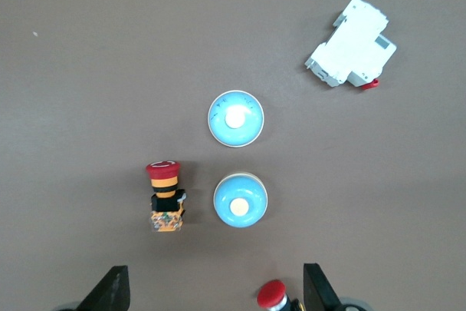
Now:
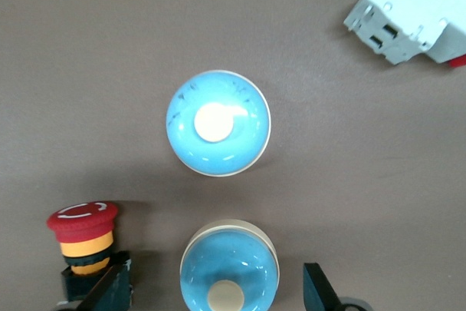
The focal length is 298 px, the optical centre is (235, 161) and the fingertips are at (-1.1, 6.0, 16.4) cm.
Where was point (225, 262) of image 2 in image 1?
[239, 190]
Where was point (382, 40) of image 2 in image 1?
[323, 75]
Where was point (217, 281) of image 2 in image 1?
[235, 199]
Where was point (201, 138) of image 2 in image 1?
[228, 126]
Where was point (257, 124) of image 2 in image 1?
[257, 118]
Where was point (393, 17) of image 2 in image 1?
[324, 67]
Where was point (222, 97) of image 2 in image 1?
[239, 106]
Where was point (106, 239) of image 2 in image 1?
[174, 180]
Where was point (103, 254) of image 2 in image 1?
[172, 187]
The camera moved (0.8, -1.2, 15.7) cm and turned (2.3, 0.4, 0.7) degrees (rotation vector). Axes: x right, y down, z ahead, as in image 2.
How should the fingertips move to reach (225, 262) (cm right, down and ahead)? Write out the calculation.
In image 1: (239, 190)
Lens distortion: small
Without the rotation = (239, 190) rotated by (-2.3, -0.4, -0.7) degrees = (237, 202)
Shift in y = 202 − 262 = -60 px
Pixels from centre = 202 − 161 = 41 px
Depth = (focal length × move down − pixels from centre × move ahead) ÷ shift = (298 × (-1.2) − 41 × 15.7) ÷ (-60) = (-357.6 − 643.7) ÷ (-60) = -1001.3 ÷ (-60) = 16.7 cm
Right of the camera = (x − centre x) × depth ÷ focal length = (225 − 235) × 16.7 ÷ 298 = -0.6 cm
Down from the camera = (y − centre y) × depth ÷ focal length = (262 − 161) × 16.7 ÷ 298 = 5.7 cm
From the fingertips = (right, down, depth) − fingertips = (-0.6, 5.7, 16.7) − (-1.1, 6.0, 16.4) = (0.5, -0.3, 0.3) cm
Would closing now pinch that exact spot? yes
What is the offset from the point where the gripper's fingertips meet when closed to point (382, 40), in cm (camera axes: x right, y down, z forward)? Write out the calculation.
In image 1: (323, 75)
Lens distortion: small
Without the rotation = (323, 75) rotated by (-2.3, -0.4, -0.7) degrees = (319, 87)
Shift in x = 319 − 382 = -63 px
Pixels from centre = 319 − 235 = 84 px
Depth = (focal length × move right − pixels from centre × move ahead) ÷ shift = (298 × 0.8 − 84 × 15.7) ÷ (-63) = (238.4 − 1318.8) ÷ (-63) = -1080.4 ÷ (-63) = 17.1 cm
Right of the camera ≈ 8.6 cm
Down from the camera ≈ -7.0 cm
From the fingertips = (right, down, depth) − fingertips = (8.6, -7.0, 17.1) − (-1.1, 6.0, 16.4) = (9.7, -13.0, 0.7) cm
Would closing now pinch that exact spot? no
